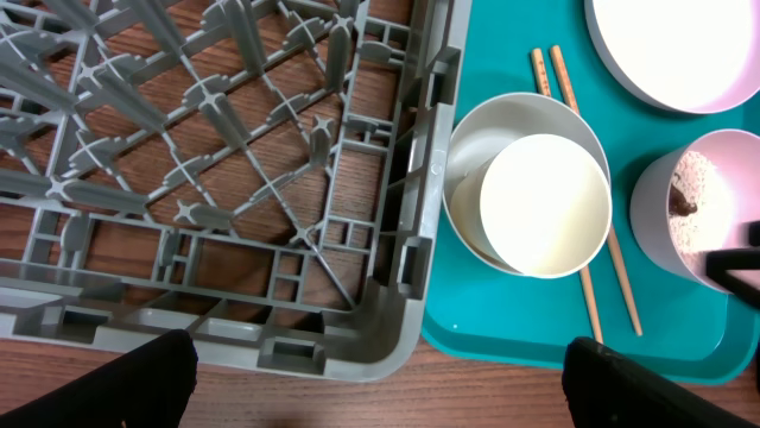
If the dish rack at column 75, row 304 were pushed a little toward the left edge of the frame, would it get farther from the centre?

yes

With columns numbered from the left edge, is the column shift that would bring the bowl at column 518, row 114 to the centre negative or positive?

negative

